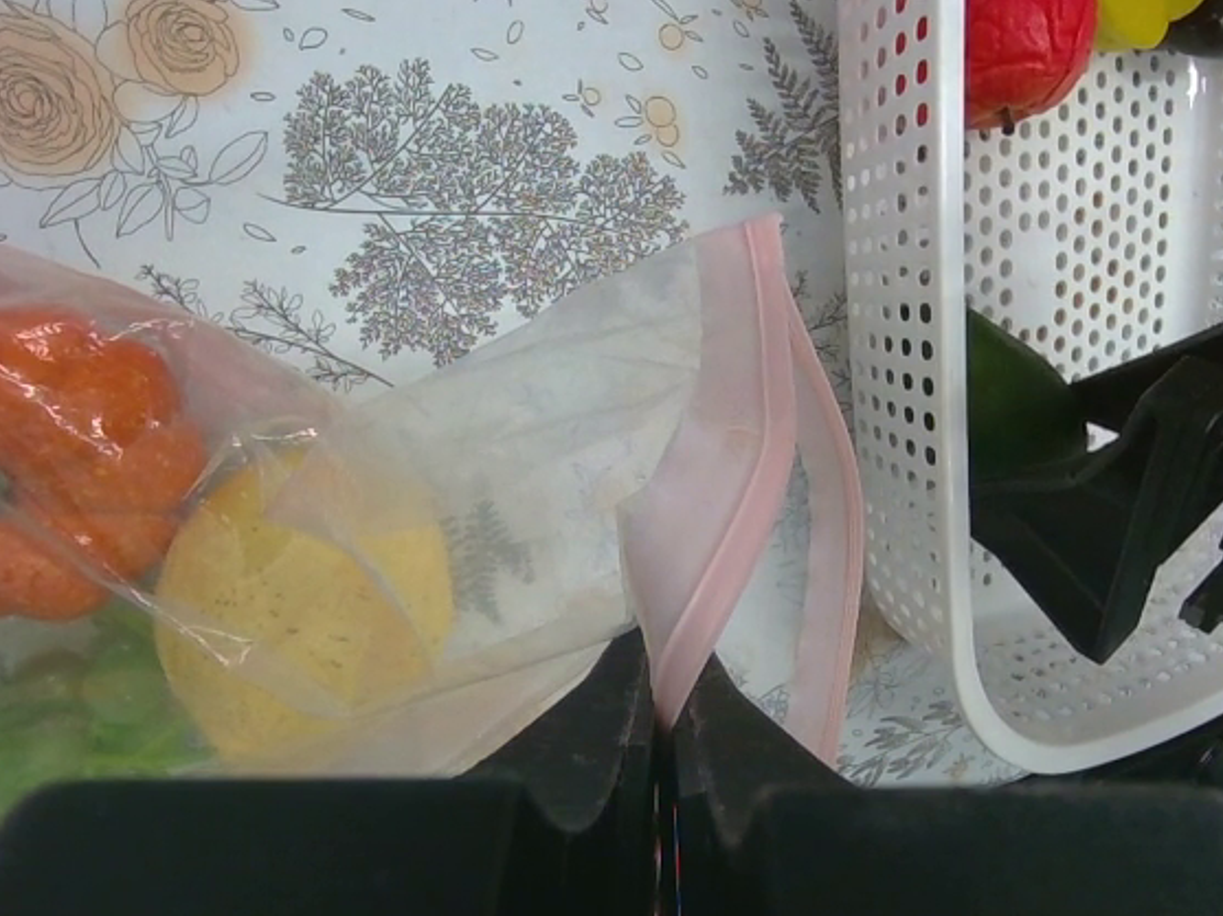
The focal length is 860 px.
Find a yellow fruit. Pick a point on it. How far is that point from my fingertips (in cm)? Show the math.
Where the fingertips would meet: at (664, 635), depth ~ 14.9 cm
Yellow fruit: at (286, 642), depth ~ 24.8 cm
Forward = object depth - fingertip depth = 24.8 - 14.9 = 9.9 cm
Right of the fingertips ~ -11.0 cm
Down from the fingertips ~ 1.4 cm
Distance = sqrt(forward**2 + right**2 + down**2) = sqrt(9.9**2 + (-11.0)**2 + 1.4**2) = 14.9 cm
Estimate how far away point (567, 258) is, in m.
0.288
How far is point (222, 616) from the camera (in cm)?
24.8
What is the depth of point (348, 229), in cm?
25.9
